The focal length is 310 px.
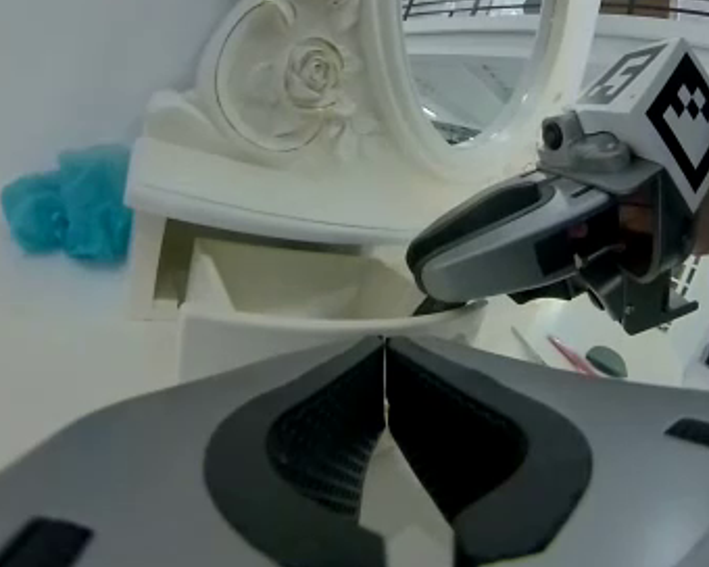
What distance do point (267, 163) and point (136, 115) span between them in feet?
0.399

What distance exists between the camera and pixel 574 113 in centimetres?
14.2

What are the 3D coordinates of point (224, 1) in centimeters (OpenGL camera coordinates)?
(-12.2, 23.4, -19.2)

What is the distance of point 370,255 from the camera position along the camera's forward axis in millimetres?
257

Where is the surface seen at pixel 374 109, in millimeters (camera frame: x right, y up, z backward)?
(20, 186, -303)

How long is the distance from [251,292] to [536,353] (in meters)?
0.306

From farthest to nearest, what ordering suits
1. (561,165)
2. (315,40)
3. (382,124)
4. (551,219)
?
(382,124) > (315,40) > (561,165) > (551,219)

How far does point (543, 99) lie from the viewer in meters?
0.480

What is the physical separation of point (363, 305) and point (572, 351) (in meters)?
0.290

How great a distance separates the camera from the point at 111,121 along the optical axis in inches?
7.84

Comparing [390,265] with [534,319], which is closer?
[390,265]

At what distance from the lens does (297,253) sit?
21.5cm

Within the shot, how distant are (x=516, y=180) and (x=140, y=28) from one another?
311mm

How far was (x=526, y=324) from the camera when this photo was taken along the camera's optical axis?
407 mm

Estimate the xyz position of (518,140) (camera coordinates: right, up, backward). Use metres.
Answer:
(0.309, 0.254, -0.499)

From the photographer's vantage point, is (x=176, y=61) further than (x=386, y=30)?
No

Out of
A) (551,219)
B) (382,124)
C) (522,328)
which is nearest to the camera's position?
(551,219)

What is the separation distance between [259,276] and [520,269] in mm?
157

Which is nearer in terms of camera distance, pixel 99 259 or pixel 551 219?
pixel 551 219

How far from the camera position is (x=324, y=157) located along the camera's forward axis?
0.990 ft

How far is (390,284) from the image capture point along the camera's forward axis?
24.0 centimetres

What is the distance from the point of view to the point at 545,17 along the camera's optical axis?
16.62 inches

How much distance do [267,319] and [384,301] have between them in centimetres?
14.8
